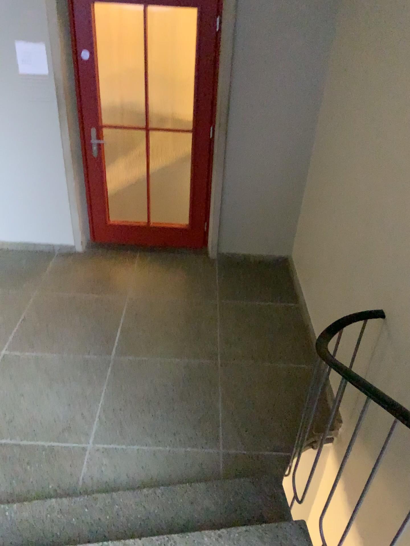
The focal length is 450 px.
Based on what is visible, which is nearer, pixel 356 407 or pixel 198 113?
pixel 356 407

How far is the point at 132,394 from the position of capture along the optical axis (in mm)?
2820

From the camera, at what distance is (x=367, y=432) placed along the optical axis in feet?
7.48

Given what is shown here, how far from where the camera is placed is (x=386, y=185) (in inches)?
86.4

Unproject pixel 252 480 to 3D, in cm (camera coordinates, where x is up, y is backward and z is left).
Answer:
(-107, -229, -24)

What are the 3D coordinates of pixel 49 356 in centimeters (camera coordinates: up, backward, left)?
(-60, -305, 104)

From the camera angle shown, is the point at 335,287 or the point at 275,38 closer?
the point at 335,287

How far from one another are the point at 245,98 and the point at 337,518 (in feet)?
9.29

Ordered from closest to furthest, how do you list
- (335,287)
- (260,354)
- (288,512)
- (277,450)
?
(288,512)
(277,450)
(335,287)
(260,354)

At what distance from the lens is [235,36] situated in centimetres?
323

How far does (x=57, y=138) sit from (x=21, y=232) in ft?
3.21

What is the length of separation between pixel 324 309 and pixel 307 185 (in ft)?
3.72

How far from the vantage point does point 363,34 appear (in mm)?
2576

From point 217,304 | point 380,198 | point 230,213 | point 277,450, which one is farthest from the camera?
point 230,213

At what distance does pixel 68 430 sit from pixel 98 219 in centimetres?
208

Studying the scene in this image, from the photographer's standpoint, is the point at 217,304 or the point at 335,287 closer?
the point at 335,287

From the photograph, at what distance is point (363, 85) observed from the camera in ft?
8.33

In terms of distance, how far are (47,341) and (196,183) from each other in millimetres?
1827

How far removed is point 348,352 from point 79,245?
2.67m

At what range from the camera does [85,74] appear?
3492mm

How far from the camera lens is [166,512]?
6.80 feet

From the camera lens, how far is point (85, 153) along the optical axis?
3.84 m

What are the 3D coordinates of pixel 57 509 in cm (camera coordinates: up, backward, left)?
(-111, -207, 67)
